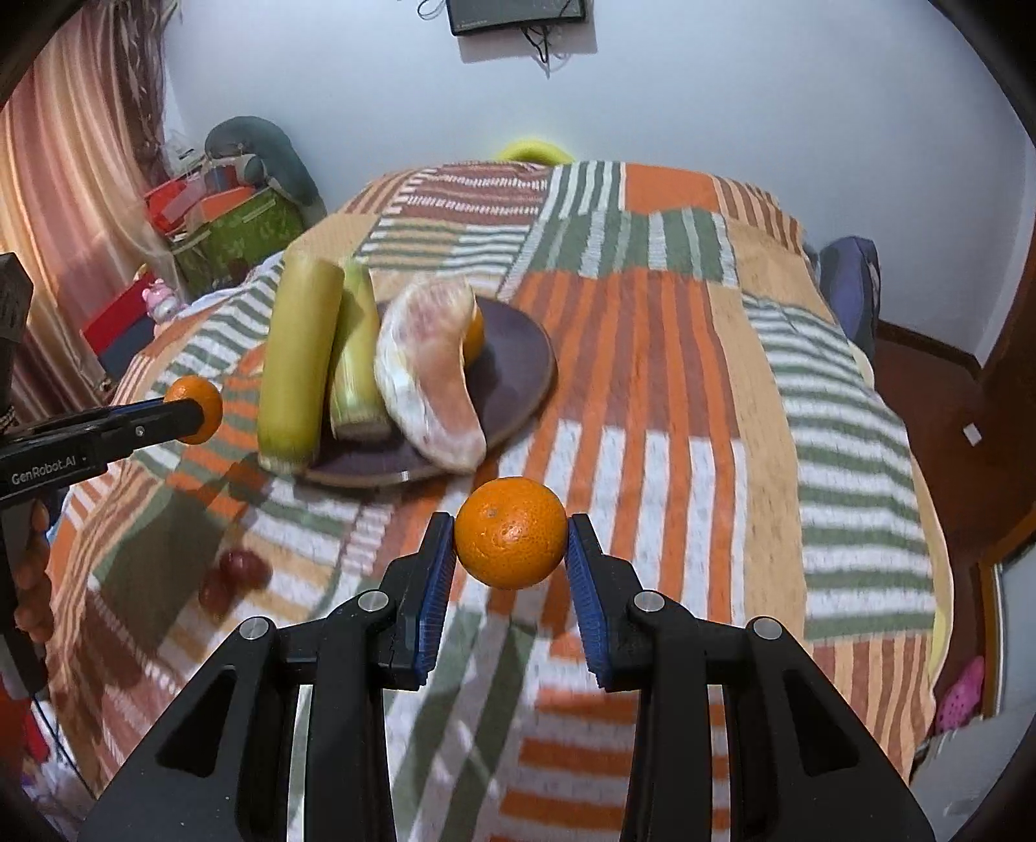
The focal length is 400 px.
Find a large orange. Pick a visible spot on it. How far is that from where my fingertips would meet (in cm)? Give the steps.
Where the fingertips would meet: at (510, 539), depth ≈ 12.9 cm
Large orange: at (512, 527), depth ≈ 10.4 cm
Forward = object depth - fingertip depth = 10.4 - 12.9 = -2.5 cm
Right of the fingertips ≈ 0.0 cm
Down from the fingertips ≈ -1.1 cm
Total distance = √(forward² + right² + down²) = √((-2.5)² + 0.0² + (-1.1)²) = 2.7 cm
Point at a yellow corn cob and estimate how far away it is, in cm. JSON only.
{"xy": [292, 390], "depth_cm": 17.7}
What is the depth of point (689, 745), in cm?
4.0
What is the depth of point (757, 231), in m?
0.337
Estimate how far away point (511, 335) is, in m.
0.269
